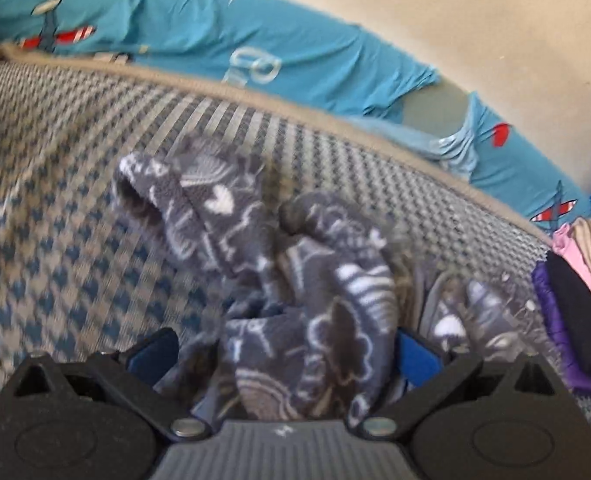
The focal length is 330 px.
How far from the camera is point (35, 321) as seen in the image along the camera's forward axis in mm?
144

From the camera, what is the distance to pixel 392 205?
39.5cm

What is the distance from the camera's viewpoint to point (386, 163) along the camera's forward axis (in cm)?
47.3

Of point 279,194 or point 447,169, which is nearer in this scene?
point 279,194

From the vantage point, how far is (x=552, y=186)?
0.590 m

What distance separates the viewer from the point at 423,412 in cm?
6.1

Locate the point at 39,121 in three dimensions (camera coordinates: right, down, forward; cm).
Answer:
(-27.9, -13.6, 25.6)

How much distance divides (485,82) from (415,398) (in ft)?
2.293

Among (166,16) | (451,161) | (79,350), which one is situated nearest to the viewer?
(79,350)

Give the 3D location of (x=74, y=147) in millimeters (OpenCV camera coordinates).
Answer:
(-215, -94, 255)

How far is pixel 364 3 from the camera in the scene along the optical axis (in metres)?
0.445

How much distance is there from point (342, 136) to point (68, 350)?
438 millimetres

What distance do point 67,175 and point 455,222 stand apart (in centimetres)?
48.6

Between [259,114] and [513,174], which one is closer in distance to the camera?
[259,114]

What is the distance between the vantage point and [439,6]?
0.437 metres

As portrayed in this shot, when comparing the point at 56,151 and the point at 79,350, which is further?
the point at 56,151

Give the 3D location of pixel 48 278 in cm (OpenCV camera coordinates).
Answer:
(-16.2, 2.4, 16.6)

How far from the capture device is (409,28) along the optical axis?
47.4 cm

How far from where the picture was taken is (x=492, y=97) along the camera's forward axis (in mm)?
552

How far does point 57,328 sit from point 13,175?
166 millimetres

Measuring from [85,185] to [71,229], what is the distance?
0.054m

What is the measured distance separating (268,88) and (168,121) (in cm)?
17.8

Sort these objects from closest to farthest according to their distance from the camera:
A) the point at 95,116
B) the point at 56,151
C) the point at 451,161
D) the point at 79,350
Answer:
1. the point at 79,350
2. the point at 56,151
3. the point at 95,116
4. the point at 451,161
